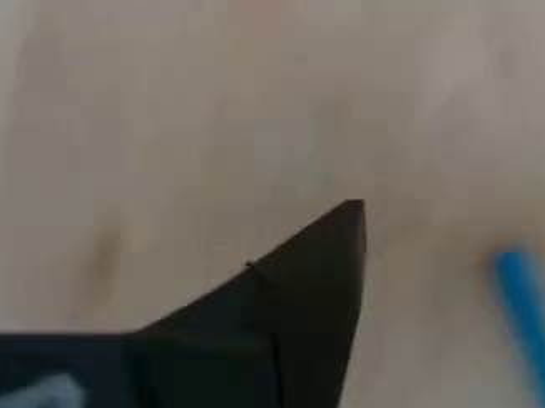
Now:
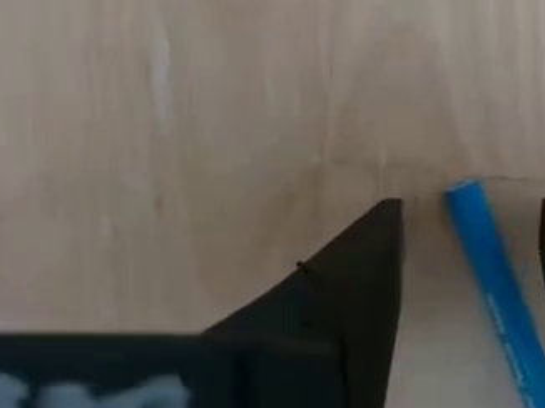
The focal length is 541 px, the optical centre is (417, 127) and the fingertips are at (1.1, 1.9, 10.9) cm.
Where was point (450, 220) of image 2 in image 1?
[495, 283]
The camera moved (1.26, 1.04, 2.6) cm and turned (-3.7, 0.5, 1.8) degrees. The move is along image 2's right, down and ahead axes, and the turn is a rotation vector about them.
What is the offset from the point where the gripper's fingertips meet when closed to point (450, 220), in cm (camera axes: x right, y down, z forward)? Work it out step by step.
In image 1: (495, 283)
Lens distortion: small
With the camera's turn undone = (495, 283) rotated by (3.7, -0.5, -1.8) degrees = (493, 243)
Shift in x = 493 - 450 = 43 px
Pixels from centre = 493 - 417 = 76 px
Depth = (focal length × move right - pixels from centre × move ahead) / shift = (541 × 1.26 - 76 × 2.6) / 43 = (681.66 - 197.6) / 43 = 484.06 / 43 = 11.3 cm
Right of the camera = (x - centre x) × depth / focal length = (450 - 417) × 11.3 / 541 = 0.7 cm
Down from the camera = (y - centre y) × depth / focal length = (220 - 127) × 11.3 / 541 = 1.9 cm
From the fingertips = (right, down, depth) - fingertips = (0.7, 1.9, 11.3) - (1.1, 1.9, 10.9) = (-0.4, 0.0, 0.4) cm
Between the fingers? yes
